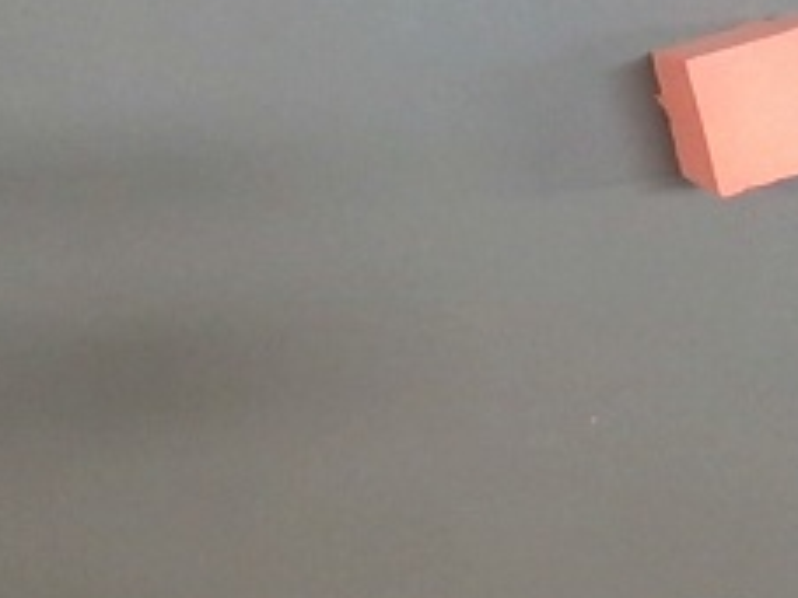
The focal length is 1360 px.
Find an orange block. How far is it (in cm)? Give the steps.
Position in the image: (754, 96)
Endpoints: (737, 30), (781, 178)
Apparent span = sqrt((781 - 737)^2 + (178 - 30)^2) = 154 px
Real span ≈ 6.2 cm
Distance = focal length * real span / apparent span = 1360 * 6.2 / 154 = 54.8 cm
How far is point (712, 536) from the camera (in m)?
0.631
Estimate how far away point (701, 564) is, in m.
0.633
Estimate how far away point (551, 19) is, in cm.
59.6
